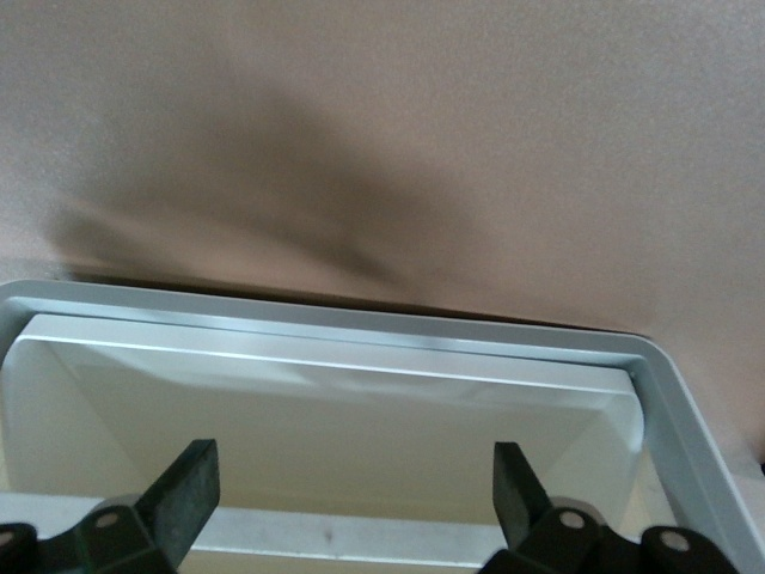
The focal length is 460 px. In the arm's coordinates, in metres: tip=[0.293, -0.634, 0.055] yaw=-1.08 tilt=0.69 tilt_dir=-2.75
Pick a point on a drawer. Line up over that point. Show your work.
Drawer: pixel (359, 347)
Going straight down, the gripper lands at: (367, 377)
Offset right in the picture ≈ -0.004 m
Offset up in the picture ≈ 0.011 m
Picture right, in the arm's axes = (cos(yaw), sin(yaw)) = (cos(-1.08), sin(-1.08)) = (0.471, -0.882)
Picture up, in the arm's axes = (-sin(yaw), cos(yaw)) = (0.882, 0.471)
Move = offset right × picture right + offset up × picture up = -0.004 × (0.471, -0.882) + 0.011 × (0.882, 0.471) = (0.008, 0.009) m
Target = tip + move = (0.293, -0.634) + (0.008, 0.009) = (0.301, -0.625) m
Length of the move = √(0.008² + 0.009²) = 0.012 m
Already lined up (within 0.02 m)? 0.012 < 0.02, so yes
